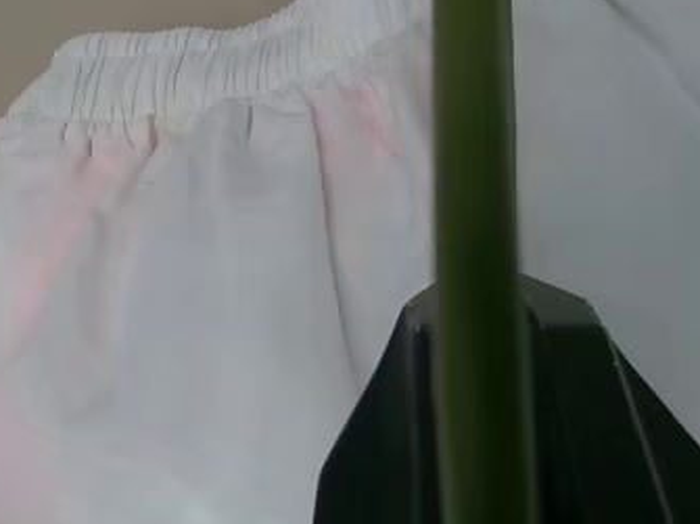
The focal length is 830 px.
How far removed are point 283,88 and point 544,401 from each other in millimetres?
143

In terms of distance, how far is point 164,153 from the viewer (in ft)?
0.68

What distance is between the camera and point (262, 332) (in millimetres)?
180

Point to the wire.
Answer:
[471,174]

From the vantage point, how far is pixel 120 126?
21.6cm

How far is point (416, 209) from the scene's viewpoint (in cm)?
17.6

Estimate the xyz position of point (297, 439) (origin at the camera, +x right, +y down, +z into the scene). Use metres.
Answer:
(-0.011, 0.037, 0.171)

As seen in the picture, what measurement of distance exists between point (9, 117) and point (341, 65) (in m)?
0.09

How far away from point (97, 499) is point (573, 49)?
146 millimetres

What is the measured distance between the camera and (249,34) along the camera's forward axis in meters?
0.21

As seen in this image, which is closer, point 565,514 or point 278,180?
point 565,514

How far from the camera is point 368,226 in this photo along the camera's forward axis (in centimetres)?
17.9

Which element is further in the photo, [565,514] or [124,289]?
[124,289]

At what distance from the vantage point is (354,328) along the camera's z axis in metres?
0.17

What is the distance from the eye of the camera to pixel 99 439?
0.631 feet

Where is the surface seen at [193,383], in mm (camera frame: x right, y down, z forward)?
(-35, 27, 184)

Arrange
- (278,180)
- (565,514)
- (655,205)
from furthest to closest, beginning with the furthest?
1. (278,180)
2. (655,205)
3. (565,514)
